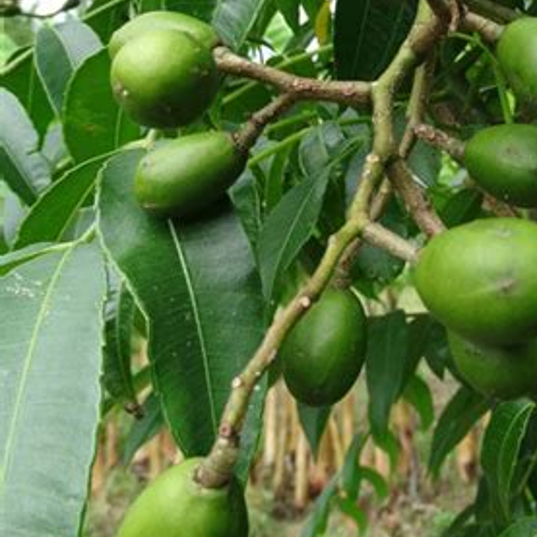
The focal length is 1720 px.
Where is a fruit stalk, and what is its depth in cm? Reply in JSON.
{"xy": [336, 241], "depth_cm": 67.2}
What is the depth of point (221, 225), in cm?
69.7
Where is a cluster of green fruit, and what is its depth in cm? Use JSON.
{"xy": [454, 264], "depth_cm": 62.5}
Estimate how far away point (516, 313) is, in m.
0.61
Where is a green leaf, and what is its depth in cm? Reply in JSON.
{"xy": [185, 299], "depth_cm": 67.0}
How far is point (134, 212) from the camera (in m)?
0.69
